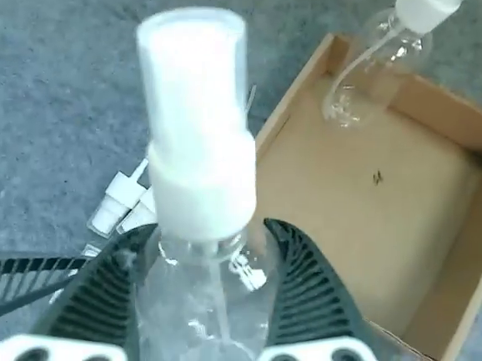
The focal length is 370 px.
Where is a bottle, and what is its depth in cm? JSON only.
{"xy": [392, 47], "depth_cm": 20.0}
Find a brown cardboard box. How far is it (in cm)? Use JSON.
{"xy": [399, 238], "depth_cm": 25.3}
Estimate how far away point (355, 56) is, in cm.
22.4
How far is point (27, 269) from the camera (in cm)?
12.5
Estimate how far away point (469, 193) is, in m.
0.262
